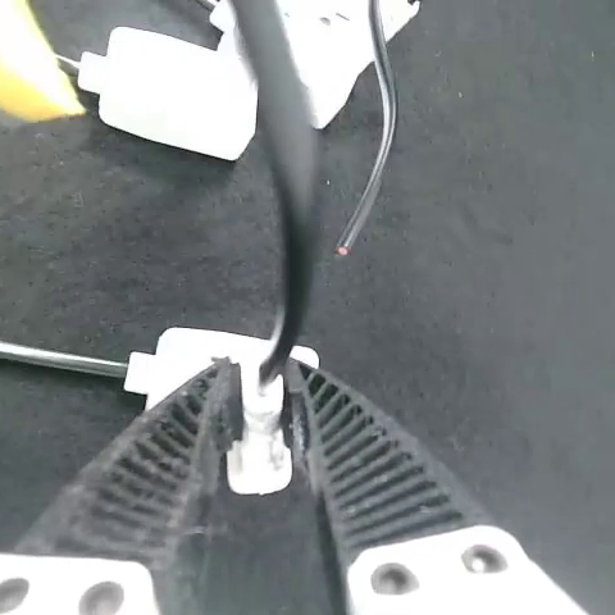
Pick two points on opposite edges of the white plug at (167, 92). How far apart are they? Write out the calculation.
True span ≈ 3.3 cm
Opposite edges: (155, 140), (181, 39)
Apparent span = sqrt((181 - 155)^2 + (140 - 39)^2) = 104 px
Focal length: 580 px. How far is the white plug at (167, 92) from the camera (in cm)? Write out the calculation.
Distance from the camera = focal length * true span / apparent span = 580 * 3.3 / 104 = 18.4 cm
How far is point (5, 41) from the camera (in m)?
0.079
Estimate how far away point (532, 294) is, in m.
0.260
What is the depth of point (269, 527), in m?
0.186
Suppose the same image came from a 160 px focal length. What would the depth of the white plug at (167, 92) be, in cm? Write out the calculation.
Distance from the camera = focal length * true span / apparent span = 160 * 3.3 / 104 = 5.1 cm
